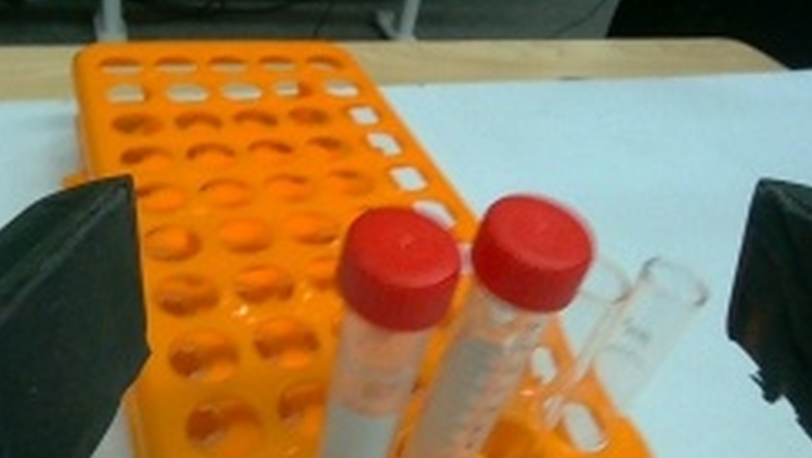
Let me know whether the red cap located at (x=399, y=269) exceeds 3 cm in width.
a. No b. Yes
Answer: a
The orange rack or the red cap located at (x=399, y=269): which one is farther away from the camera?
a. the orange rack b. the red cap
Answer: a
